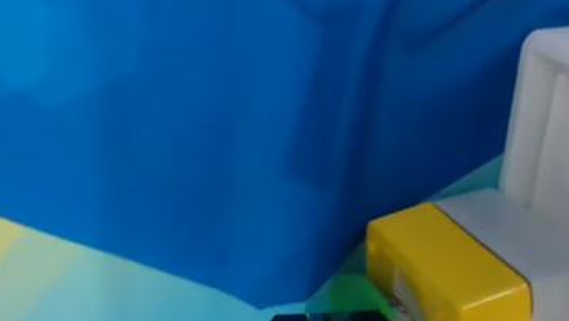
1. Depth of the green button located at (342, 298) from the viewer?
Roughly 12.5 inches.
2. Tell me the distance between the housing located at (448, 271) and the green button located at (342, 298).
Roughly 2.4 inches.
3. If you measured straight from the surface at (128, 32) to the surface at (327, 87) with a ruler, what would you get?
Roughly 3.1 inches.
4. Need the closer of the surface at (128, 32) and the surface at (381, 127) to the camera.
The surface at (128, 32).
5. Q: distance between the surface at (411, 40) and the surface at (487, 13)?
Roughly 1.4 inches.
